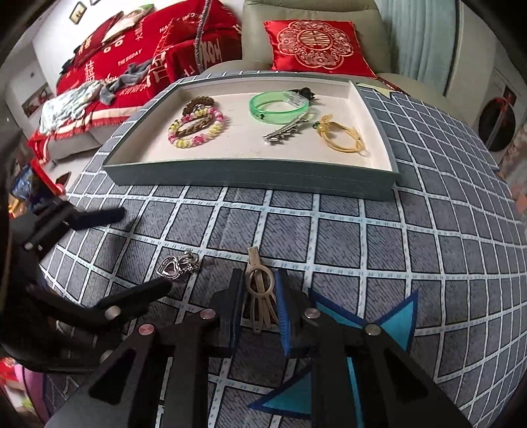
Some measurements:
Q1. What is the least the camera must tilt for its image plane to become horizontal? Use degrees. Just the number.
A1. 34

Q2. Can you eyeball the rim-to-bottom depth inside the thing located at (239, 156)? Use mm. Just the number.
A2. 31

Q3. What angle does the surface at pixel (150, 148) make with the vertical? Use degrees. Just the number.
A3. 88

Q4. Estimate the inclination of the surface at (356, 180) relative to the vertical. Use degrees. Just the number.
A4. 2

